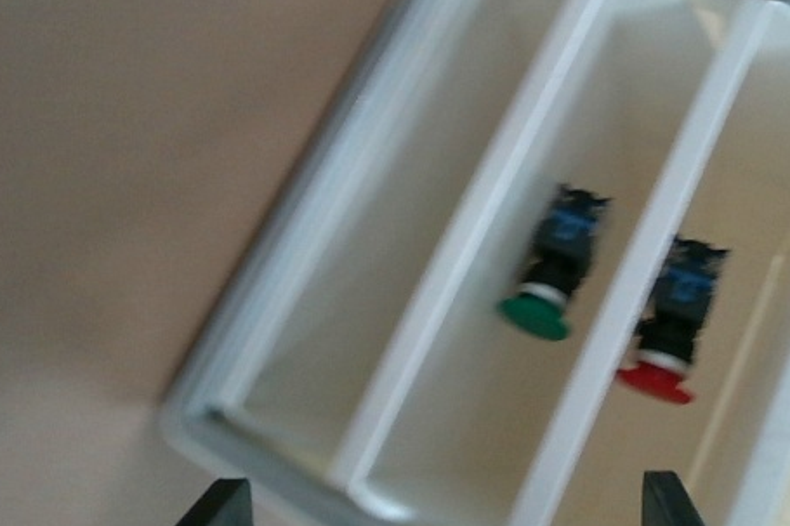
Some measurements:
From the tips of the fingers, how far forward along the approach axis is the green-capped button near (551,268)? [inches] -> 6.7
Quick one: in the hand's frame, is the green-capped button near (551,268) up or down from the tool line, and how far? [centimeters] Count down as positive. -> -3.2
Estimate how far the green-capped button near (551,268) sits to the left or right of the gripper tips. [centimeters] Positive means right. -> 3.8
